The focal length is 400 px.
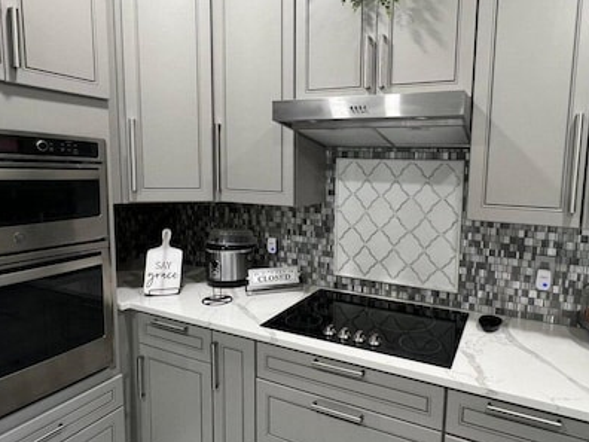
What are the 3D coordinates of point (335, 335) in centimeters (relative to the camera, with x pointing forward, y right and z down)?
(151, 17, 43)

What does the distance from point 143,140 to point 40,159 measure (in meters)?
0.48

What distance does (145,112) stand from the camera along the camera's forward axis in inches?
76.2

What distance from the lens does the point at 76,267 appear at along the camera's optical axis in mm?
1693

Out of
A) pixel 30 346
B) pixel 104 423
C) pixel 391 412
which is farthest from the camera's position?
pixel 104 423

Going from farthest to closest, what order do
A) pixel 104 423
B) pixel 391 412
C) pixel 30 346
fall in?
pixel 104 423 → pixel 30 346 → pixel 391 412

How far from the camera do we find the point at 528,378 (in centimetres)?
115

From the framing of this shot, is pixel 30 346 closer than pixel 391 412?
No

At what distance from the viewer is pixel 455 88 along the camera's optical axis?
53.7 inches

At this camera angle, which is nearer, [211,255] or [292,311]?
[292,311]

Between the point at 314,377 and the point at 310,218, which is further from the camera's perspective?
the point at 310,218

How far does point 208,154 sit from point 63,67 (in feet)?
2.11

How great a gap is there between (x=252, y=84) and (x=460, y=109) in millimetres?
1014

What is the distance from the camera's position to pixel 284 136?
1.81 m

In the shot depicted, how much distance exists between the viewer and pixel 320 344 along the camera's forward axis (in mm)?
1454

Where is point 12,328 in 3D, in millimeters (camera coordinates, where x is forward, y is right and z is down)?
(1553, -953, 367)

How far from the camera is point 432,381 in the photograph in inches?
48.1

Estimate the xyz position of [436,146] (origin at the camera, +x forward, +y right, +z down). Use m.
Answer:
(1.72, 0.65, -0.34)

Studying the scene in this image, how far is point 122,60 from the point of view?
6.14ft

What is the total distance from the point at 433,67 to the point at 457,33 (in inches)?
5.5

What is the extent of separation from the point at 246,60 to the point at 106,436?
179 cm

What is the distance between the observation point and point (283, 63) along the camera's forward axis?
1754 mm

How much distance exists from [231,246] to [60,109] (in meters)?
0.92
